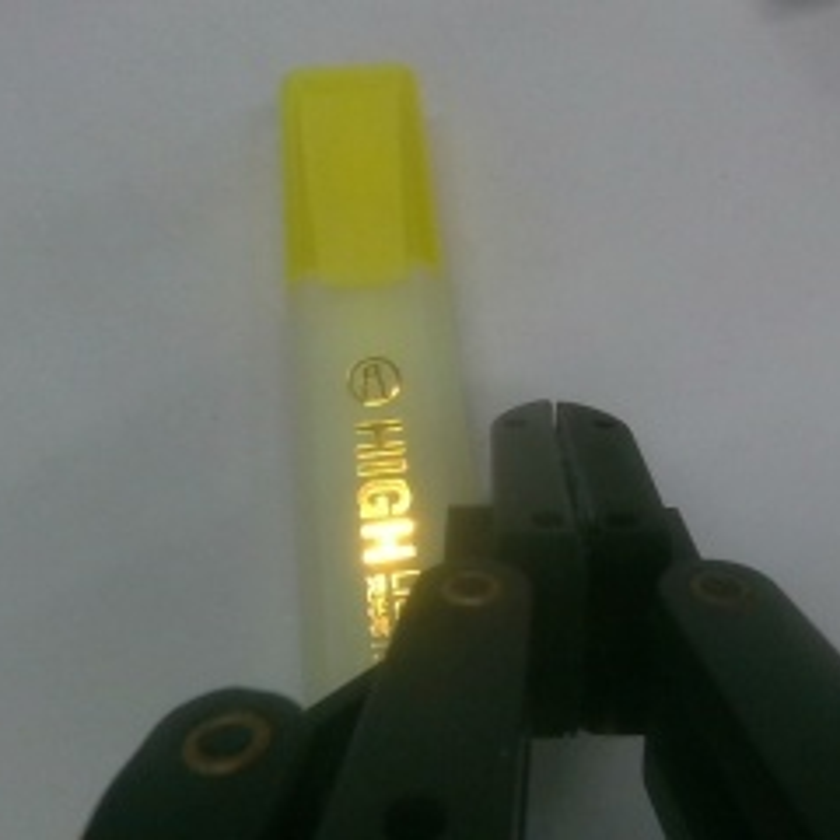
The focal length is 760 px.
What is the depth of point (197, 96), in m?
0.136
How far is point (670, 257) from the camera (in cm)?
13.2
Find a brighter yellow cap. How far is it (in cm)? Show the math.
Location: (358, 197)
Edge pixels: (288, 179), (424, 173)
Size in the image = sqrt((424 - 288)^2 + (179 - 173)^2) = 136 px
Physical size ≈ 2.1 cm
Distance = focal length * physical size / size in the image = 760 * 2.1 / 136 = 11.7 cm
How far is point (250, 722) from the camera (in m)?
0.057
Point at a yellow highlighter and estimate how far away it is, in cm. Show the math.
Location: (383, 428)
Edge pixels: (299, 382), (456, 375)
Size in the image = sqrt((456 - 299)^2 + (382 - 375)^2) = 157 px
Physical size ≈ 2.4 cm
Distance = focal length * physical size / size in the image = 760 * 2.4 / 157 = 11.6 cm
